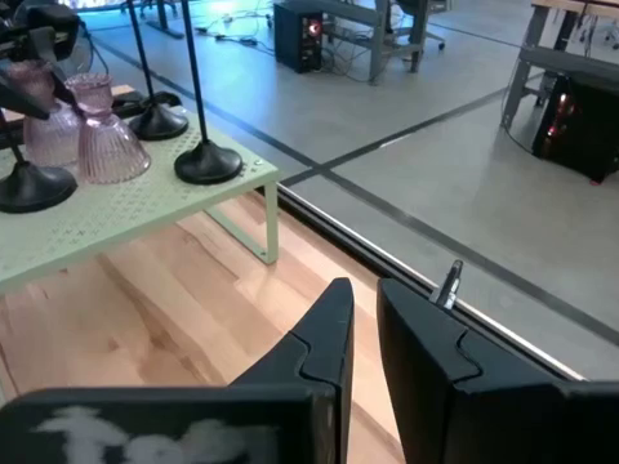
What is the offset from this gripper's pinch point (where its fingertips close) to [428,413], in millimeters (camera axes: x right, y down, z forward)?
(3, 12, -40)

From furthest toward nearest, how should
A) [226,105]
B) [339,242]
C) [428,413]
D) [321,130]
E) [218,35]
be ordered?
[218,35], [226,105], [321,130], [339,242], [428,413]

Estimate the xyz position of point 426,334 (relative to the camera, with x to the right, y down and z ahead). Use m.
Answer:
(0.021, 0.018, 0.073)

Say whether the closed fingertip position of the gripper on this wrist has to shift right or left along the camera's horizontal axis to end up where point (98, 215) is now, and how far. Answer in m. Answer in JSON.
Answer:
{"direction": "left", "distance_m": 0.198}

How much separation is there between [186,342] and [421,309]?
0.39m

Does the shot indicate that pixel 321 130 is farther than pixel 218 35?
No

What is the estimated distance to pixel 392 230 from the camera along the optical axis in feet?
6.36

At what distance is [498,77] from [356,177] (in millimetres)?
2150

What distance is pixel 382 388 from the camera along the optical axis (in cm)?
39.8

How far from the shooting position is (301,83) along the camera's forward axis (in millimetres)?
3367

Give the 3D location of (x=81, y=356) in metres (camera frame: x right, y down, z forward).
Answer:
(-0.222, 0.122, 0.419)

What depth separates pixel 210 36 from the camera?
436.9 cm

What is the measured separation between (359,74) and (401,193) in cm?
180.8

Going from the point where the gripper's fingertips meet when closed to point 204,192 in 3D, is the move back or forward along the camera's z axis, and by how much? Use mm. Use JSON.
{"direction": "forward", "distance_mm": 294}

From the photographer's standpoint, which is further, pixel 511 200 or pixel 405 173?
pixel 405 173

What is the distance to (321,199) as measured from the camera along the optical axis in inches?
83.46

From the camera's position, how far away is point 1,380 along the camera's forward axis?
1.307 feet

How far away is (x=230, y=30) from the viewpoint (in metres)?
4.42

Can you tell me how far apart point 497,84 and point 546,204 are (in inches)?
69.44

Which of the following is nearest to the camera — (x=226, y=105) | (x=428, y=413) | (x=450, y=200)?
(x=428, y=413)

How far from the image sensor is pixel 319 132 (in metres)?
2.71

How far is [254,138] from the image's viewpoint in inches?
103.57

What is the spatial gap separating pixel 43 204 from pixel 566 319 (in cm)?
171.0

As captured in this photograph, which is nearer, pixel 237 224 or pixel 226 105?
pixel 237 224

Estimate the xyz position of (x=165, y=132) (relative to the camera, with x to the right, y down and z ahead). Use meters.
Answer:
(-0.163, -0.114, 0.486)

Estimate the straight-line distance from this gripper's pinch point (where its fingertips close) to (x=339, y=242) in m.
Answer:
0.45

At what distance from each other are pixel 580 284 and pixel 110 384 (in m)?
1.84
